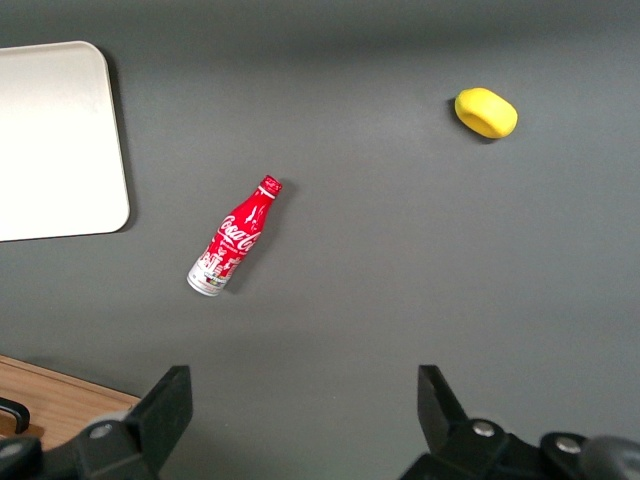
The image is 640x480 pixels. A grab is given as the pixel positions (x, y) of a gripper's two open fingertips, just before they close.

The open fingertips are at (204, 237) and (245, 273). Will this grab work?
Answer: Yes

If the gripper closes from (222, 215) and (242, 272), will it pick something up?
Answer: Yes

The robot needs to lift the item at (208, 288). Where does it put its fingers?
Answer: [[218, 220], [259, 249]]

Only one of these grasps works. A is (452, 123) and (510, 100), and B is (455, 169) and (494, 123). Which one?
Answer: A

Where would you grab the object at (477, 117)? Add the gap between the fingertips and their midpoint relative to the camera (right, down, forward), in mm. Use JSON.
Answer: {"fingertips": [[474, 82], [487, 147]], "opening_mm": 89, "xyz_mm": [214, -171, 524]}

